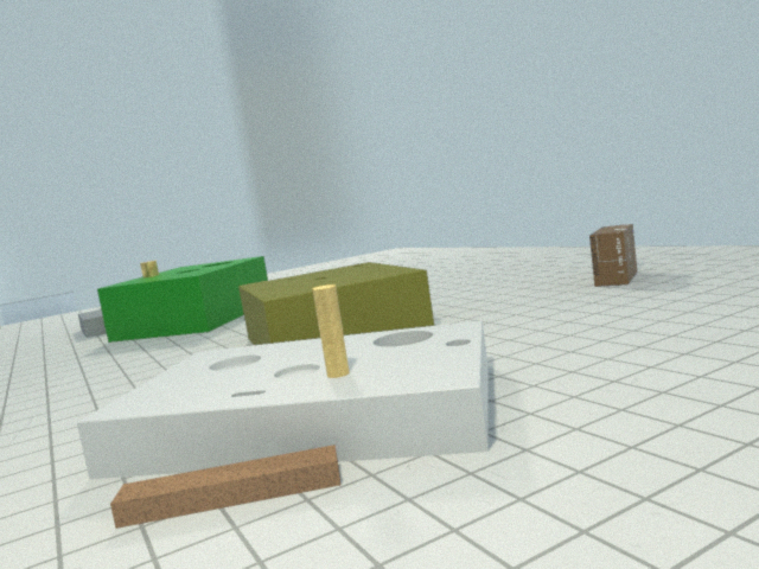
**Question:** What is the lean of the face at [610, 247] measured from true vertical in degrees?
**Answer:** 0

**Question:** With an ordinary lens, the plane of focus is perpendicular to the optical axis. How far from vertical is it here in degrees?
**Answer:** 8

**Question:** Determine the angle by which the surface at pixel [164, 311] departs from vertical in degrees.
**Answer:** 0

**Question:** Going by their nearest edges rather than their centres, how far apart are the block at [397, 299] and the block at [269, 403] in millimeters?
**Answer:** 43

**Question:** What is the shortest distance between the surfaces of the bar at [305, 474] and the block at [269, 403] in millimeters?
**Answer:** 6

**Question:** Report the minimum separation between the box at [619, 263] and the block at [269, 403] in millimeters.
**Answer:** 260

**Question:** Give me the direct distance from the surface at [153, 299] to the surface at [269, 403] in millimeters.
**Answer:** 457

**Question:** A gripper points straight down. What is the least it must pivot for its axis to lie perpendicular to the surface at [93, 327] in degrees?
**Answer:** 90

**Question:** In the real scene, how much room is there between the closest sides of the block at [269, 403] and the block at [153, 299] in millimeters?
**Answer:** 257

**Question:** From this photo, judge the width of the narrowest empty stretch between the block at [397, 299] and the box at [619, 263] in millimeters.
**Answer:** 192

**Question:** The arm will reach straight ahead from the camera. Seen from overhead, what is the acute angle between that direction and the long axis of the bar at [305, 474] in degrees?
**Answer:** 85

